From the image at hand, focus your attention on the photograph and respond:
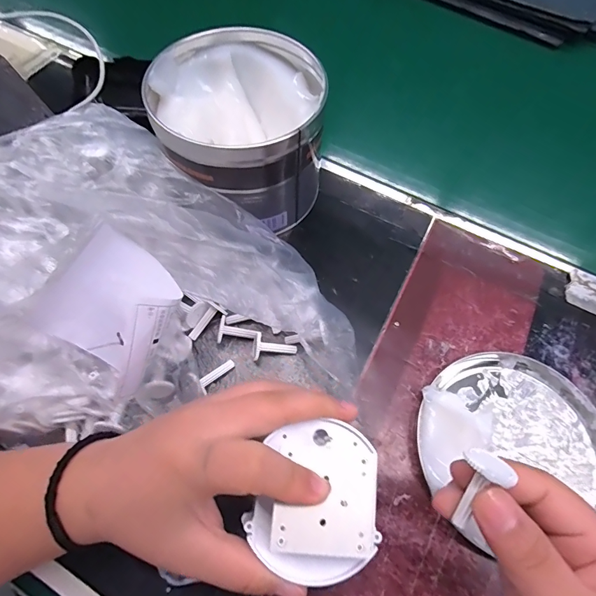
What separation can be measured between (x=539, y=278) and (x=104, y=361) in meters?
0.34

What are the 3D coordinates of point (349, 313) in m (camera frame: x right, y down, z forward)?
(0.040, 0.012, 0.303)

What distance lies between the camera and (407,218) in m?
0.35

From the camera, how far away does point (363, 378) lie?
280 mm

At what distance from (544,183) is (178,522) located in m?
0.78

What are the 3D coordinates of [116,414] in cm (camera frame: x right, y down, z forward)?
(-12.1, 7.8, 25.6)

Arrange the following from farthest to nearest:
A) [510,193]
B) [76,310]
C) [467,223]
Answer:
[510,193] → [467,223] → [76,310]

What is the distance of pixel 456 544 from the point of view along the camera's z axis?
0.777 ft

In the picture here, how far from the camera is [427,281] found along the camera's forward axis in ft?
1.04

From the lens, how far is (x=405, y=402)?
27.4 centimetres

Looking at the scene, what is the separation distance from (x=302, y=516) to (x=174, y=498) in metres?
0.06

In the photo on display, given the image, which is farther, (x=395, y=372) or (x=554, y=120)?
(x=554, y=120)

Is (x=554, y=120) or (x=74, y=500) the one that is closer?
(x=74, y=500)

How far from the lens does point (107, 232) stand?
0.23 m

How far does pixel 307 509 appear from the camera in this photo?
16.5 cm

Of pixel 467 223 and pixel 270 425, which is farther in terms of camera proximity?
pixel 467 223

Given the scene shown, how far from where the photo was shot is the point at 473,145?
68.2cm

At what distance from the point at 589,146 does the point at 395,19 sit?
368 mm

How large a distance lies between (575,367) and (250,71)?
0.34 meters

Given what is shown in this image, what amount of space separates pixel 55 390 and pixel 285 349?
0.15 meters

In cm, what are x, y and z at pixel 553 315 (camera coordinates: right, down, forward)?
(20.5, 1.4, 30.8)

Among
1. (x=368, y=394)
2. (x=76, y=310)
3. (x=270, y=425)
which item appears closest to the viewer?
(x=270, y=425)

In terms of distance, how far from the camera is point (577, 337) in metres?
0.30
